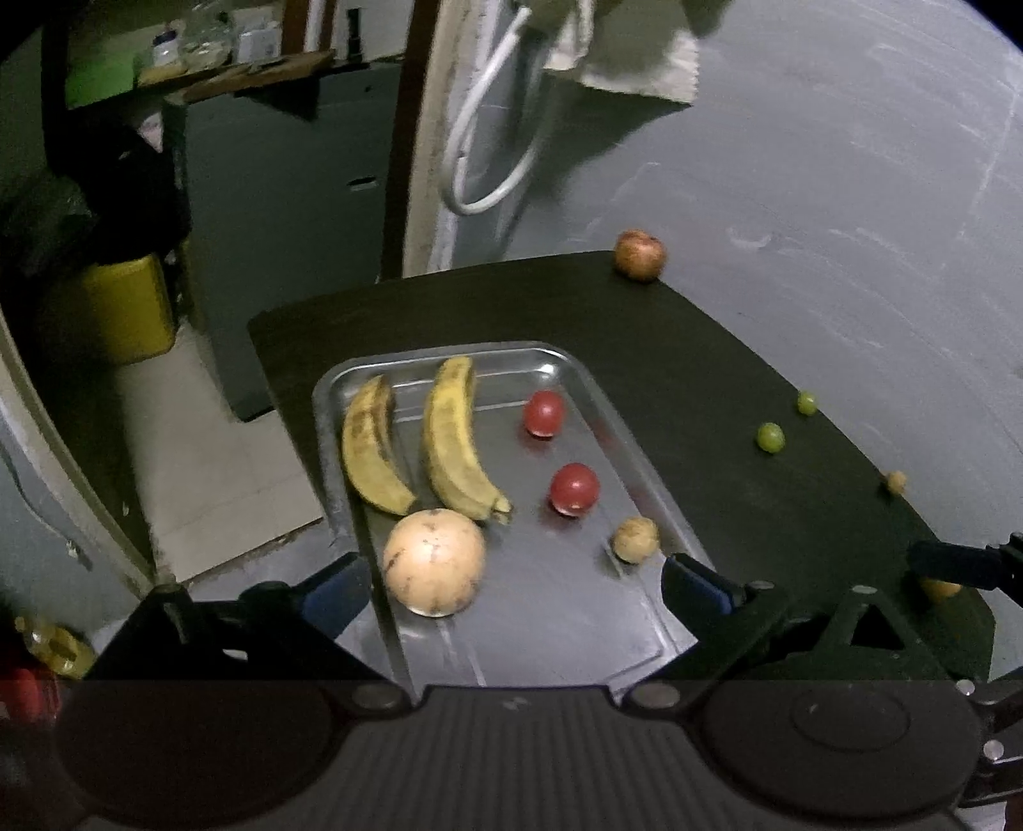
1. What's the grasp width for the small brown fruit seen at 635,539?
about 1.2 in
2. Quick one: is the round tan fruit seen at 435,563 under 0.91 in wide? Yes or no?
no
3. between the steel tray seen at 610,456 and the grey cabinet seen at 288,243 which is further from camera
the grey cabinet
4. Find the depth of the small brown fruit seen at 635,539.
about 10.3 in
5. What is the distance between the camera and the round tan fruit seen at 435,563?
about 8.0 in
